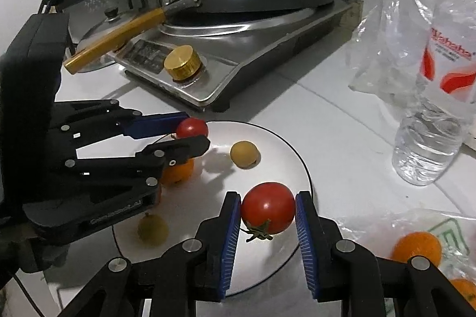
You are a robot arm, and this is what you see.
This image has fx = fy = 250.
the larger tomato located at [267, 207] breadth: 3 centimetres
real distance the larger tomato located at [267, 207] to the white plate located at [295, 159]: 11 centimetres
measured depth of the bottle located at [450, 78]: 15 centimetres
